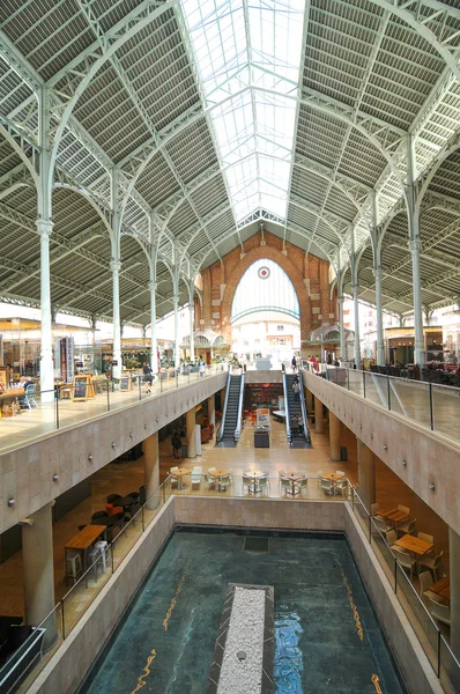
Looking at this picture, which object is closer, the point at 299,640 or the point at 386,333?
the point at 299,640

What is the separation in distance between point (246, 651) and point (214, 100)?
24235 mm

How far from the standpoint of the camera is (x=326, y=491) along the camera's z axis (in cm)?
1600

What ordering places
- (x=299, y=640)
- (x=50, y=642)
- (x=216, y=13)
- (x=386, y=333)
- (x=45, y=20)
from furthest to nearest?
(x=386, y=333), (x=216, y=13), (x=45, y=20), (x=299, y=640), (x=50, y=642)

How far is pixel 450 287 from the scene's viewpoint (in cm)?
3831

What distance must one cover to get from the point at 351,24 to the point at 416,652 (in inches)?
765

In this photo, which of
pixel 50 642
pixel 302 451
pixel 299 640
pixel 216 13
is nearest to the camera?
pixel 50 642

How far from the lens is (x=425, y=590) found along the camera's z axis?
909 cm

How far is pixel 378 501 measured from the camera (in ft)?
51.9

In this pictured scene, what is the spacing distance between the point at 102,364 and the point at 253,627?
1867cm

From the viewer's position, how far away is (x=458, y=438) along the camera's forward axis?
226 inches

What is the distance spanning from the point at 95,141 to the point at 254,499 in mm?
17343

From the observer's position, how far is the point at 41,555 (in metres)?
7.79

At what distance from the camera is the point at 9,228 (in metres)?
22.7

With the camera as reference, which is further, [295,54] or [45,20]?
[295,54]

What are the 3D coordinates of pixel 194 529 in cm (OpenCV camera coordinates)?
(-139, 720, 1593)

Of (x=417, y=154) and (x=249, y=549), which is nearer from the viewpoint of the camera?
(x=249, y=549)

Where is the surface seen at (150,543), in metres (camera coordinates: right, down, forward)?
(-2.56, 6.34, 13.05)

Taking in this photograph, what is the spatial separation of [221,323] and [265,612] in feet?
129

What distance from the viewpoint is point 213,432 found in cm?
2897

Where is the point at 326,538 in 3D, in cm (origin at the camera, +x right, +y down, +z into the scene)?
(357, 708, 1491)

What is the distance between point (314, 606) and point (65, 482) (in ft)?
24.8

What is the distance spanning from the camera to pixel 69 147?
1823cm
